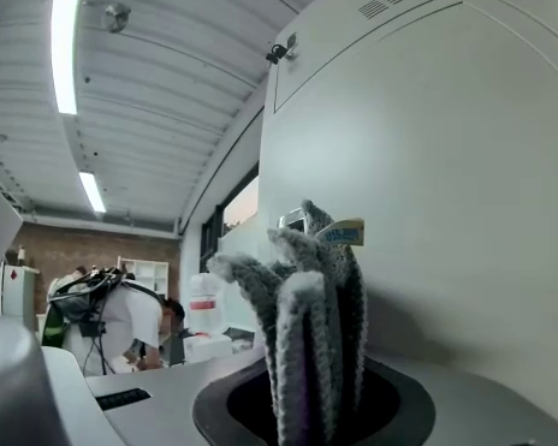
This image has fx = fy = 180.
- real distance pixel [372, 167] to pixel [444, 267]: 75 mm
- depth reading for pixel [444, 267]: 62 mm
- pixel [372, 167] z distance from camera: 108 mm
